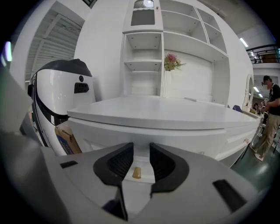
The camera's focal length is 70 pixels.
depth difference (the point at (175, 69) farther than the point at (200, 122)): 474 mm.
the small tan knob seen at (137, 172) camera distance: 120 mm.
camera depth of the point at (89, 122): 111 mm.
